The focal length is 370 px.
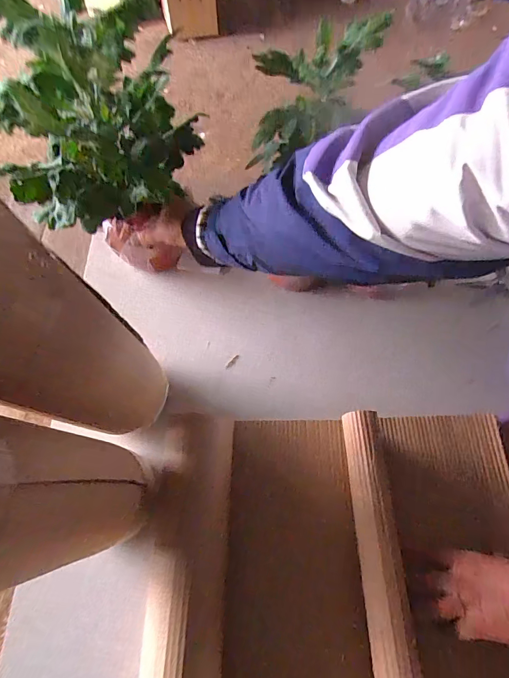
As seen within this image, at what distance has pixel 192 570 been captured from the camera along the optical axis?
1.659 feet

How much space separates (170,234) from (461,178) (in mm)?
399

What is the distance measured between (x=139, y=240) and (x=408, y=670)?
2.036 feet

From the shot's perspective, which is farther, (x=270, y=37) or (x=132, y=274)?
(x=270, y=37)

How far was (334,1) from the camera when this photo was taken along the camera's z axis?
207.6cm

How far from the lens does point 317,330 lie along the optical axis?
0.618 metres

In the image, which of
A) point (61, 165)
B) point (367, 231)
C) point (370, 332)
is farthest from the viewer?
point (370, 332)

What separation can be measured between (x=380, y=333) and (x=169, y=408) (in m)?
0.359

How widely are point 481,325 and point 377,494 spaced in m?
0.298

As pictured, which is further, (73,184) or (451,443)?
(451,443)

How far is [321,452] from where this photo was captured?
0.556 meters

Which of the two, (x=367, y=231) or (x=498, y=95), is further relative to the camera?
(x=367, y=231)

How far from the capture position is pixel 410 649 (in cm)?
39.7

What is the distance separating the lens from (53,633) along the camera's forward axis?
0.481 metres

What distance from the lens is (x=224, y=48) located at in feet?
6.999

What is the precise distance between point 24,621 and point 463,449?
0.623 metres

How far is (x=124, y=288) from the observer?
65.7 cm

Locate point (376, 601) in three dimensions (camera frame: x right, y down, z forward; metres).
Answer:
(0.143, 0.307, 0.433)

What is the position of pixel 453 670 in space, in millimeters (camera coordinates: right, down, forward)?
(249, 415, 462)

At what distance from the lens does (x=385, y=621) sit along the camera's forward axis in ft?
1.382

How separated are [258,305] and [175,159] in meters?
0.259

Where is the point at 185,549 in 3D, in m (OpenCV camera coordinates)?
(-0.095, 0.292, 0.516)

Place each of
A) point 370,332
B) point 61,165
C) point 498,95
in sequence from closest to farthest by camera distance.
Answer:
point 498,95
point 61,165
point 370,332
